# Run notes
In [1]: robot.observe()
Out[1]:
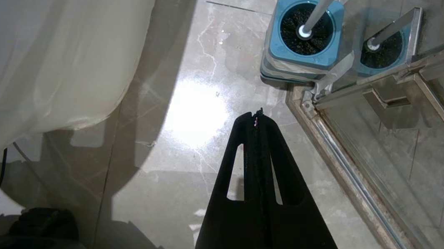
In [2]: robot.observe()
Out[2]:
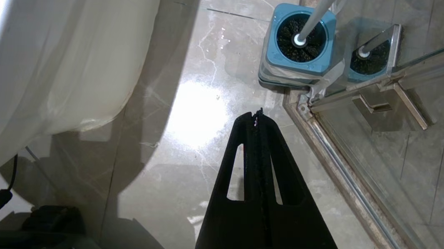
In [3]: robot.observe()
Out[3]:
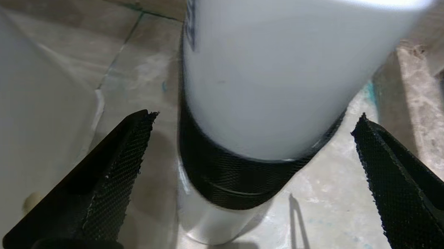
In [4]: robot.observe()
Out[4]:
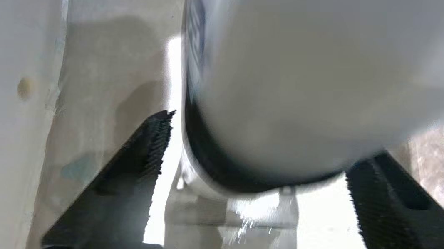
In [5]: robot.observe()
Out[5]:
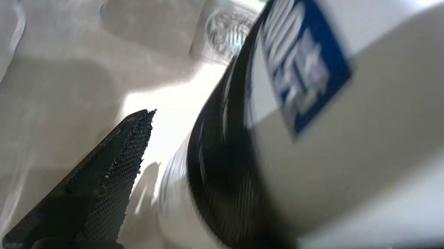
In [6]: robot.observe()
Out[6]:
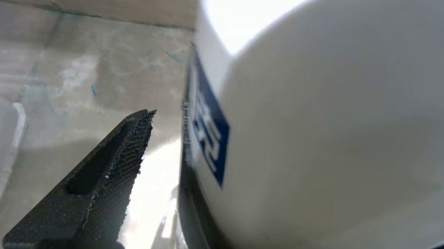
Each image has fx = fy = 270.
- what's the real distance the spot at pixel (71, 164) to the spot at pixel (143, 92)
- 10.8 centimeters
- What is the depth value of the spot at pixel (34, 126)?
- 27.1 centimeters
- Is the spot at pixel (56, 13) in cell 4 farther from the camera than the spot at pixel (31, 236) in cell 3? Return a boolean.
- true
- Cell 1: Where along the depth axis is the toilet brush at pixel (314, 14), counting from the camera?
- 35.2 centimeters
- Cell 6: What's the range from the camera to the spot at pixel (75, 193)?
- 7.6 centimeters
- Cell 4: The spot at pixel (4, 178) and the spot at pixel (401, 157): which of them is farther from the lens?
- the spot at pixel (401, 157)
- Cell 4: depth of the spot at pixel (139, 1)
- 29.6 centimeters
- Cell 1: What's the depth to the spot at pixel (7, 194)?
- 54.9 centimeters
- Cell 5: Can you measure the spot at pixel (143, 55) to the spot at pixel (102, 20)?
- 5.5 centimeters
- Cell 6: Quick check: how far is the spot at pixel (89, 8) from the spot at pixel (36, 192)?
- 24.0 centimeters
